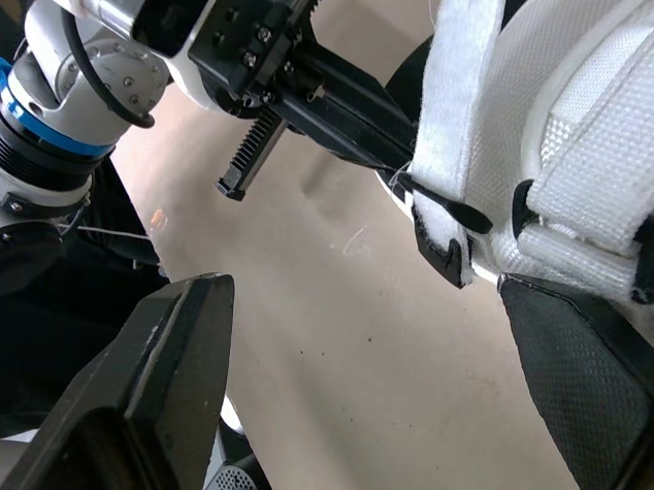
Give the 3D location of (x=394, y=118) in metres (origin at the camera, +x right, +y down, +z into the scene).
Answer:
(0.022, -0.042, 0.133)

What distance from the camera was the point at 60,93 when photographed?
0.198 metres

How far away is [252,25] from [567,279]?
0.402 feet

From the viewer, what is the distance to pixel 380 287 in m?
0.176

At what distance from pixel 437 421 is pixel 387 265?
0.212 feet

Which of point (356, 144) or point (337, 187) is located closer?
point (356, 144)

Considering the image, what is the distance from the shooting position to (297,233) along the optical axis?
0.215 meters

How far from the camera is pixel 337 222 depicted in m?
0.201

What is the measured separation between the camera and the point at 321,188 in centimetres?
21.3

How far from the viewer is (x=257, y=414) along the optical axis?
0.203 meters

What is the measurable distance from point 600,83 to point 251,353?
7.42 inches

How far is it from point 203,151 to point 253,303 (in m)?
0.133

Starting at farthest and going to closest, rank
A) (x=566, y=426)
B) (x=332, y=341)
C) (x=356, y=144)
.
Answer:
(x=332, y=341) → (x=356, y=144) → (x=566, y=426)

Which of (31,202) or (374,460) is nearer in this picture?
(374,460)

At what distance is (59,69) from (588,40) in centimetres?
21.7

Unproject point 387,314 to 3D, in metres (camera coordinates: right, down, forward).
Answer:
(0.025, 0.029, 0.171)

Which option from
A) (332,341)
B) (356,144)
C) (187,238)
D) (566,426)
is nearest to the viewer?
(566,426)

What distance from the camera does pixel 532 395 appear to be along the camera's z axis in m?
0.086

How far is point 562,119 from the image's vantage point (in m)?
0.083

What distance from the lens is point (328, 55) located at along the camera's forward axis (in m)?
0.146

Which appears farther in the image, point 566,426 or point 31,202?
point 31,202

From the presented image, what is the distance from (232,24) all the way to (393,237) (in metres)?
0.103

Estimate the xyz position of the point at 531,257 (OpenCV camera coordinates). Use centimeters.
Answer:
(4.5, 0.3, 8.8)
